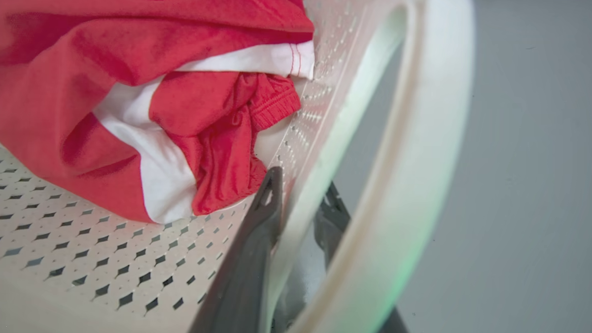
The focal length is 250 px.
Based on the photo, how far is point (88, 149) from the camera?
14.6cm

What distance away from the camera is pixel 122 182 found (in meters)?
0.16

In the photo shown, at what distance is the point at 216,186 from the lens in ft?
0.64

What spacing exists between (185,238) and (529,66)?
22.37 inches

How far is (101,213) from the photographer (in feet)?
0.59

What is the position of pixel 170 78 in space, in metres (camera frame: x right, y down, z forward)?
(-0.082, -0.057, 0.158)

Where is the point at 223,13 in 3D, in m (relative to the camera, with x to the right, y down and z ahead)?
(-0.044, -0.094, 0.148)

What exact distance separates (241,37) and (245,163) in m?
0.09

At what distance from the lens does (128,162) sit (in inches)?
6.47

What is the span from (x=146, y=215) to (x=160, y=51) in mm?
113

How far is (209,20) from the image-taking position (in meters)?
0.15

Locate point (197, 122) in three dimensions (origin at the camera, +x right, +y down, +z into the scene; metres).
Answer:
(-0.066, -0.030, 0.165)

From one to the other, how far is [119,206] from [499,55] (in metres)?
0.56

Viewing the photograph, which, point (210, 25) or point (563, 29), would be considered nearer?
point (210, 25)

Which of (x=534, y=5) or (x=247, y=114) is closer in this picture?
(x=247, y=114)

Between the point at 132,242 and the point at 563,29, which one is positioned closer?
the point at 132,242

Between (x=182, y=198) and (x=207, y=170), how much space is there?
0.092 ft

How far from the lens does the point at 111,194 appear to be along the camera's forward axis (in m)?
0.17

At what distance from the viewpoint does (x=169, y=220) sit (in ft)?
0.62

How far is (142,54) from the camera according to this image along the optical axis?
140 mm

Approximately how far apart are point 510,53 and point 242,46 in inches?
18.73
